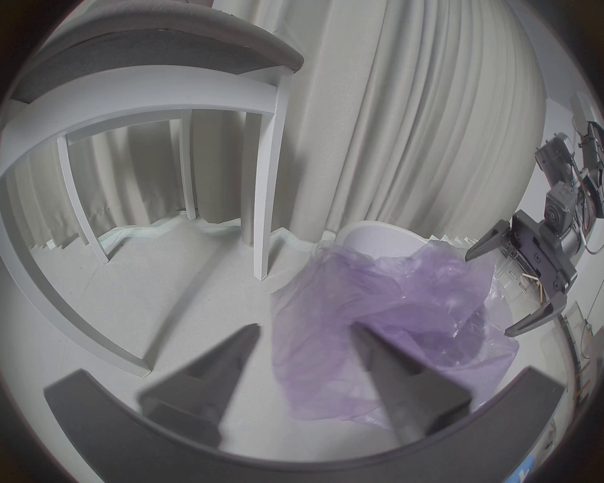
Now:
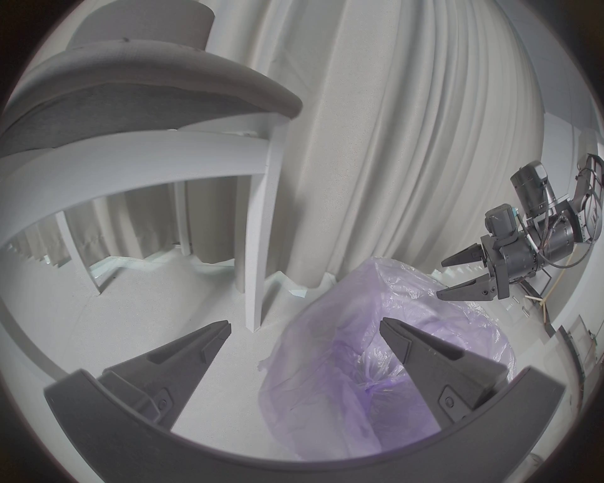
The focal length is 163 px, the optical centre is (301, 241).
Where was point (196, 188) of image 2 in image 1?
[202, 149]
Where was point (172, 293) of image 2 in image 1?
[180, 252]
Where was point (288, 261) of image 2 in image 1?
[291, 216]
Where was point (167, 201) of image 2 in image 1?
[172, 165]
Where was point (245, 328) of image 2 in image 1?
[253, 277]
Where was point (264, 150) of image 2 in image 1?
[273, 95]
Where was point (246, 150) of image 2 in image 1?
[259, 93]
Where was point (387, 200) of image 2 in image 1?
[382, 155]
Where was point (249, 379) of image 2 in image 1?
[258, 321]
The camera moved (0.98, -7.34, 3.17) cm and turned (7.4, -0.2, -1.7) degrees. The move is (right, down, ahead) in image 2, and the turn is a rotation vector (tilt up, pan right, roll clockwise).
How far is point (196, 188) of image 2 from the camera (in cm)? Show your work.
In image 1: (202, 149)
Lens distortion: too large to triangulate
Depth ≈ 36.9 cm
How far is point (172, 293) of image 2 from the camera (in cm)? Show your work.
In image 1: (180, 252)
Lens distortion: too large to triangulate
Depth ≈ 37.5 cm
